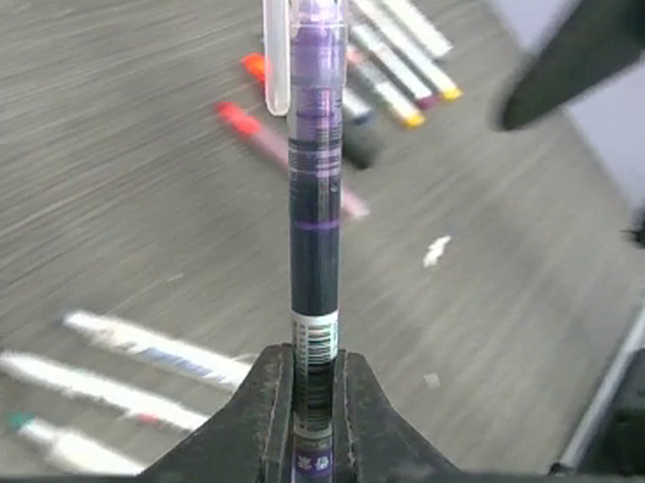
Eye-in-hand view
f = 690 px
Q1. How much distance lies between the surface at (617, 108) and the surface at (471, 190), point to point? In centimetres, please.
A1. 27.0 cm

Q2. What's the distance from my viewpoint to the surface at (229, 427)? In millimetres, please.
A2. 96 mm

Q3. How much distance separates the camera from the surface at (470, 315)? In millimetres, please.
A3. 444 mm

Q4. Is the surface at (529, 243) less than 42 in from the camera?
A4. yes

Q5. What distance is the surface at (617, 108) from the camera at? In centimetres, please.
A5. 68.2 cm

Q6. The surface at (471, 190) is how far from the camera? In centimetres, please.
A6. 50.4 cm

